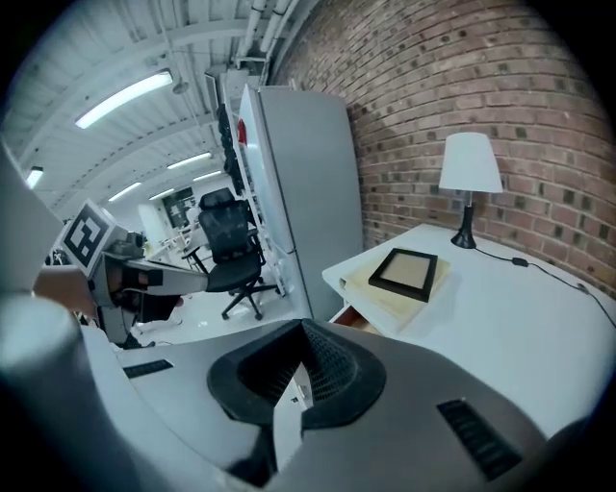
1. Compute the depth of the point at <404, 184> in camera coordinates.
Around 625 mm.
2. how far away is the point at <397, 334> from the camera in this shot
Depth: 201 mm.
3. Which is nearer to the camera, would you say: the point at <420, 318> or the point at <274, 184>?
the point at <420, 318>
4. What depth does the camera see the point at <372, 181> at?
About 804 mm from the camera.
